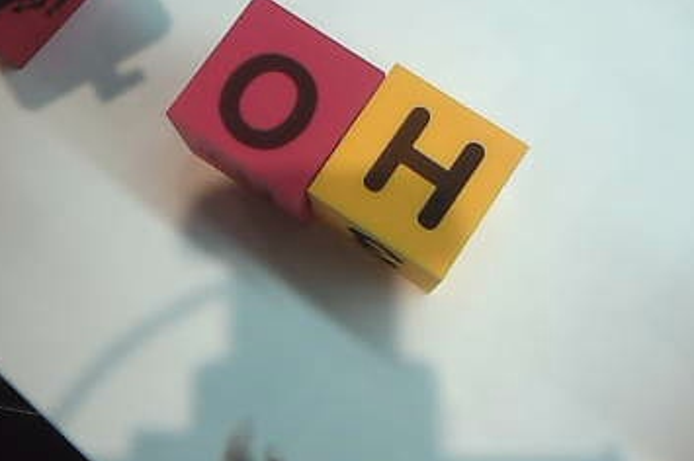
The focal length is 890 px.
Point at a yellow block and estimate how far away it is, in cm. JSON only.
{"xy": [411, 182], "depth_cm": 27.0}
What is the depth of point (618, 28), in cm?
33.8
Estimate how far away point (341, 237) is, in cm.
31.7
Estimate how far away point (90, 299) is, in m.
0.31
